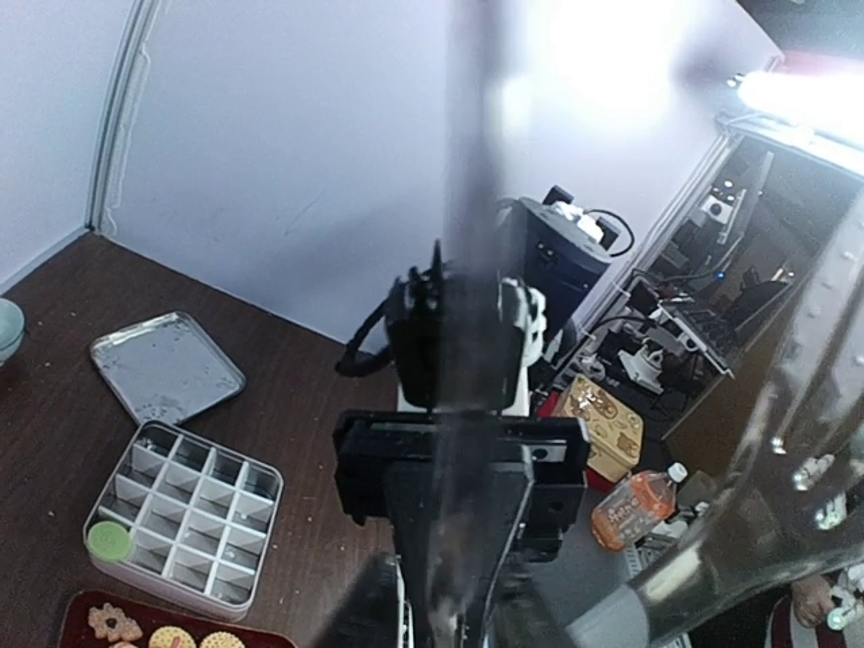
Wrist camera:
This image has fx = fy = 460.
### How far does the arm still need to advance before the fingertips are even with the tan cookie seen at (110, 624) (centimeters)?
8.8

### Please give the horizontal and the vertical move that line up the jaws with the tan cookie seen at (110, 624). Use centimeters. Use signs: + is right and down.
-31.8, 28.0

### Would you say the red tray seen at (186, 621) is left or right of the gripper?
left

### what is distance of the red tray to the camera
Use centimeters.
34.3

